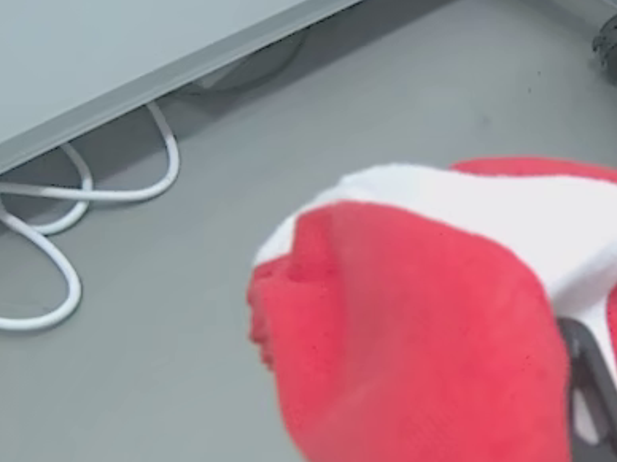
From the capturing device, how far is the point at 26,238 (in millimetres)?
620

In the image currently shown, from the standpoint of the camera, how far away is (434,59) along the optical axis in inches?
26.84

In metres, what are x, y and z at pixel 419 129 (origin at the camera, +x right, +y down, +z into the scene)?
(0.087, -0.081, 0.628)

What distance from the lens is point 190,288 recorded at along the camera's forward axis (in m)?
0.567

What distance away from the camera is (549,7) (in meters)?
0.704

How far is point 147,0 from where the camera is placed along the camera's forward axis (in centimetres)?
55.9

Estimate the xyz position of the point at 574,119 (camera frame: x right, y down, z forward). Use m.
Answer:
(0.210, -0.093, 0.606)

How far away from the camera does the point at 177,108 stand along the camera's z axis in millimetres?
686

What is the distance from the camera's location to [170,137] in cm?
65.7

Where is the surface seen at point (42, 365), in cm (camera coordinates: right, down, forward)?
(-15.9, 8.6, 54.9)

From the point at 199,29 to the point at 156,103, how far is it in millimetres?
99

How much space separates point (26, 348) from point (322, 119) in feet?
0.865

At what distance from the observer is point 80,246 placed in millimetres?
609

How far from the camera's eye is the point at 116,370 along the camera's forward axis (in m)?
0.536
